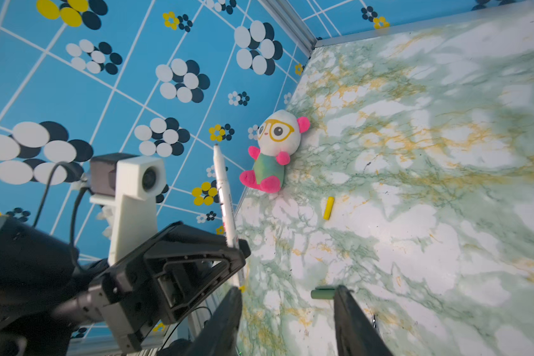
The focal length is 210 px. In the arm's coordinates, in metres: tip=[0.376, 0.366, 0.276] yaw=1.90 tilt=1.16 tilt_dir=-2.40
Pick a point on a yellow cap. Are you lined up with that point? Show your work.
Yellow cap: pixel (328, 207)
Where the gripper would land if lowered vertically: (426, 303)
Error right in the image ≈ -0.115 m
Error up in the image ≈ 0.148 m
Image right, in the arm's axes = (cos(yaw), sin(yaw)) = (cos(1.90), sin(1.90)) = (-0.323, 0.946)
Image up, in the arm's axes = (-sin(yaw), cos(yaw)) = (-0.946, -0.323)
Move = error right · image right + error up · image up = -0.115 · (-0.323, 0.946) + 0.148 · (-0.946, -0.323) = (-0.103, -0.157) m
New position = tip + move = (0.376, 0.366) + (-0.103, -0.157) = (0.273, 0.209) m
Length of the move = √((-0.103)² + (-0.157)²) = 0.188 m
Lined up (within 0.02 m)? 0.188 ≥ 0.02, so no
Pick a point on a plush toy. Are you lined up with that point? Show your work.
Plush toy: pixel (275, 149)
Where the gripper would land if lowered vertically: (426, 303)
Error right in the image ≈ -0.202 m
Error up in the image ≈ 0.291 m
Image right, in the arm's axes = (cos(yaw), sin(yaw)) = (cos(1.90), sin(1.90)) = (-0.323, 0.946)
Image up, in the arm's axes = (-sin(yaw), cos(yaw)) = (-0.946, -0.323)
Move = error right · image right + error up · image up = -0.202 · (-0.323, 0.946) + 0.291 · (-0.946, -0.323) = (-0.210, -0.285) m
New position = tip + move = (0.376, 0.366) + (-0.210, -0.285) = (0.166, 0.081) m
Length of the move = √((-0.210)² + (-0.285)²) = 0.354 m
Lined up (within 0.02 m)? 0.354 ≥ 0.02, so no
